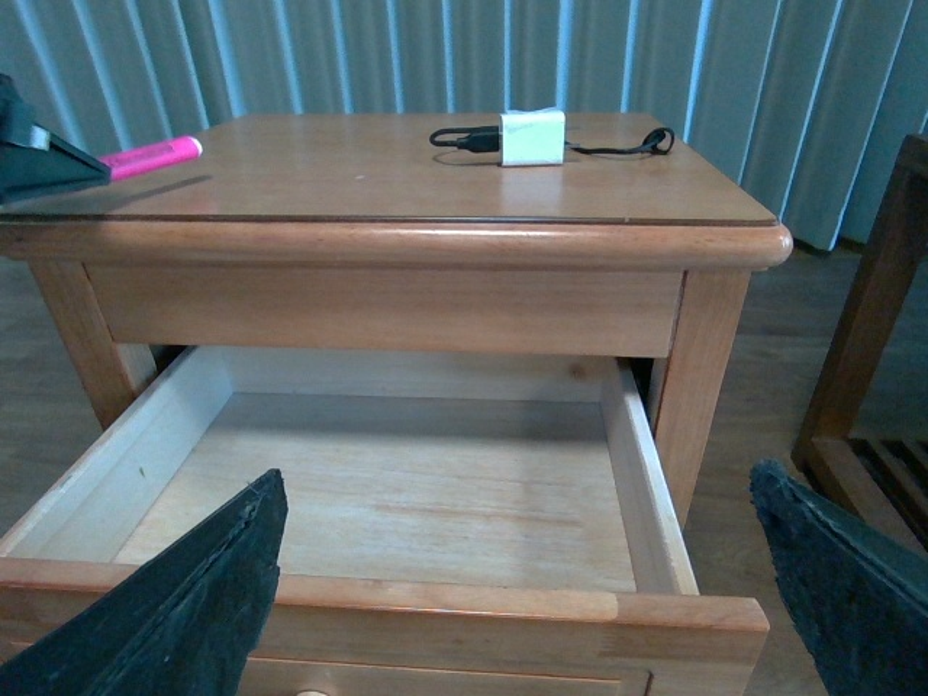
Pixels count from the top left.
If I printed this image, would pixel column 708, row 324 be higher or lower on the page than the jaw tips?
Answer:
In the image, pixel column 708, row 324 appears higher than the jaw tips.
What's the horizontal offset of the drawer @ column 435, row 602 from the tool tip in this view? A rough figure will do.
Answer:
About 2 cm to the left.
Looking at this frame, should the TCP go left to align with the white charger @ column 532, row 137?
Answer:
No
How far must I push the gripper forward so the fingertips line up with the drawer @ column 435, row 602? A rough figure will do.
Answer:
Still 7 cm.
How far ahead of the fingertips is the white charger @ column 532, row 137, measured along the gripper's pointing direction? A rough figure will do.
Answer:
Something like 39 cm.
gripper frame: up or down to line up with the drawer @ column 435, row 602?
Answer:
The gripper should go down.
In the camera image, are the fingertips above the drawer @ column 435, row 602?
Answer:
Yes.
